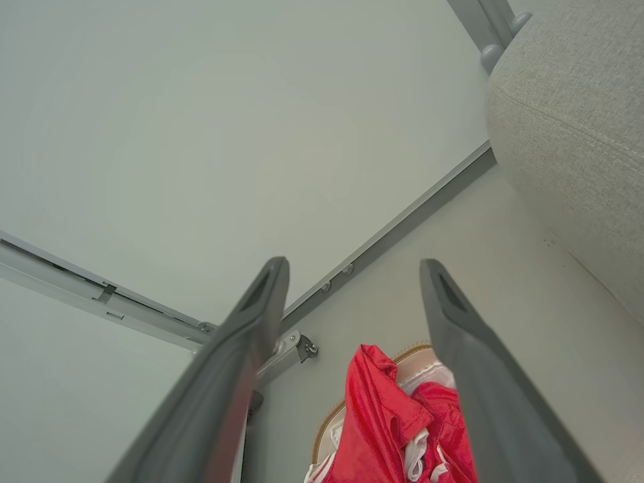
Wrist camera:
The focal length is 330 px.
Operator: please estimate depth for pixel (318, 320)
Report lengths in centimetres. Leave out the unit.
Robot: 93.8
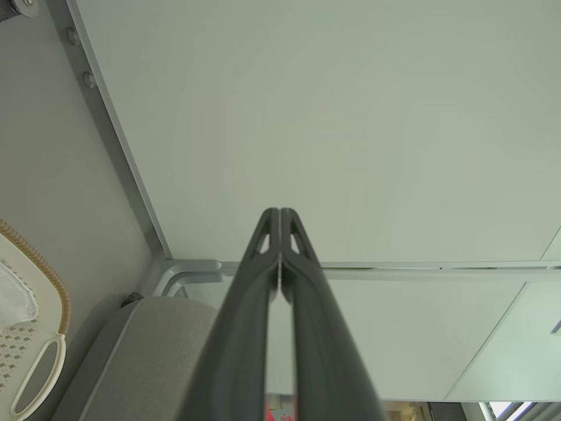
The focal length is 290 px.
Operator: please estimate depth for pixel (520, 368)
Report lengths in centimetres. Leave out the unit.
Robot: 117.0
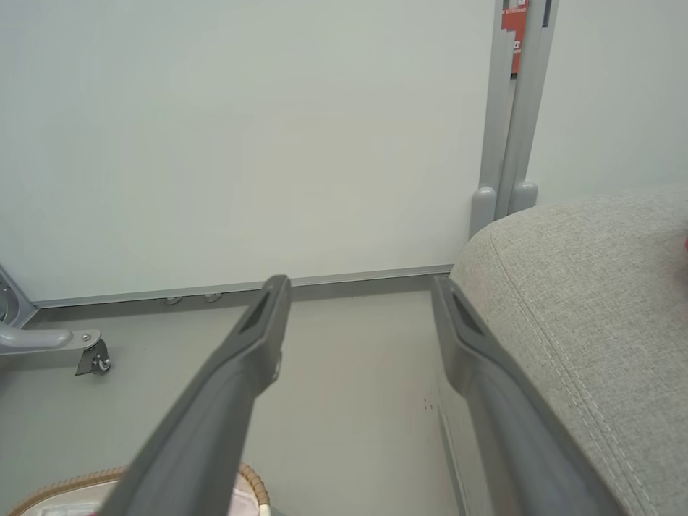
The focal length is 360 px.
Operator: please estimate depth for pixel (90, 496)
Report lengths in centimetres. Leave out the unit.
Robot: 37.1
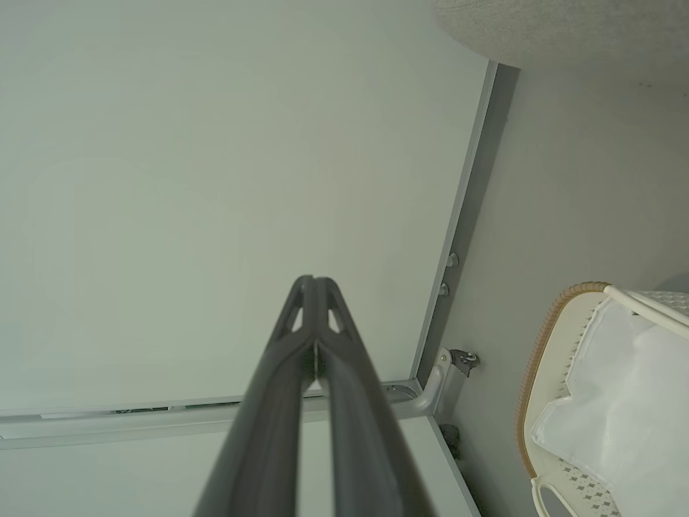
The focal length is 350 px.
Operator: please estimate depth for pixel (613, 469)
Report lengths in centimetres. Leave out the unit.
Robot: 46.2
